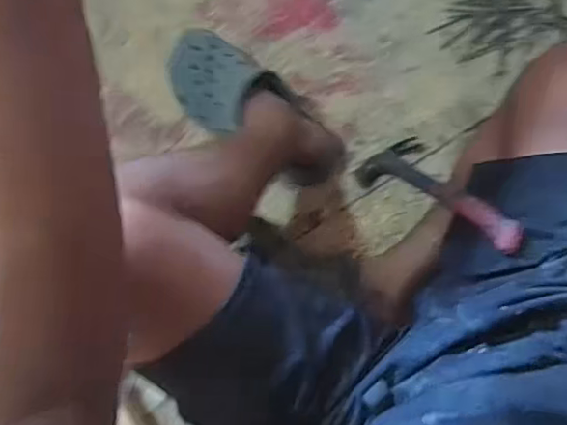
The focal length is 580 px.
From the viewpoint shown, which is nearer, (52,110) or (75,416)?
(52,110)

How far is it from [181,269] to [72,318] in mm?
148

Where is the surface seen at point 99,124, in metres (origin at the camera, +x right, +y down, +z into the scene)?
(-0.093, -0.045, 0.297)

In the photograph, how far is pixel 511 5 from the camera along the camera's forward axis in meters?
0.84

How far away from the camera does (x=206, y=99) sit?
83.3 cm

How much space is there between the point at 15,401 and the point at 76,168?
11.9cm

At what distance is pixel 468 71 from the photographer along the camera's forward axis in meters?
0.85

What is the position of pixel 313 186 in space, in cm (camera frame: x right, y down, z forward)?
(4.4, -3.7, 84.0)

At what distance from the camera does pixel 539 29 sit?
2.740ft

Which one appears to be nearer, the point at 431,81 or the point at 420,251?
the point at 420,251

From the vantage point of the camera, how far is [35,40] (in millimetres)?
252

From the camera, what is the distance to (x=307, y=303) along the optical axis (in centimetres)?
53.1

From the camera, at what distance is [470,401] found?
378mm

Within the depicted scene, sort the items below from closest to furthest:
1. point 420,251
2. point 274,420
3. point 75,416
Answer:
point 75,416 < point 274,420 < point 420,251

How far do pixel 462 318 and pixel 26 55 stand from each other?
1.364 feet

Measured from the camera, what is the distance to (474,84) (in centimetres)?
84.4

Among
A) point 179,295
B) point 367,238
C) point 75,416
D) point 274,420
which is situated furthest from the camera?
point 367,238

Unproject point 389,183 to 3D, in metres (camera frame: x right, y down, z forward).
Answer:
(0.155, -0.043, 0.836)

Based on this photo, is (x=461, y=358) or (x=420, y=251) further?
(x=420, y=251)

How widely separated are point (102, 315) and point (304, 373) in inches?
8.44

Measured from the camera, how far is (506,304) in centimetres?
52.3

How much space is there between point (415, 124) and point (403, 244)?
193mm

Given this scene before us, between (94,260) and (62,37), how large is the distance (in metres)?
0.12
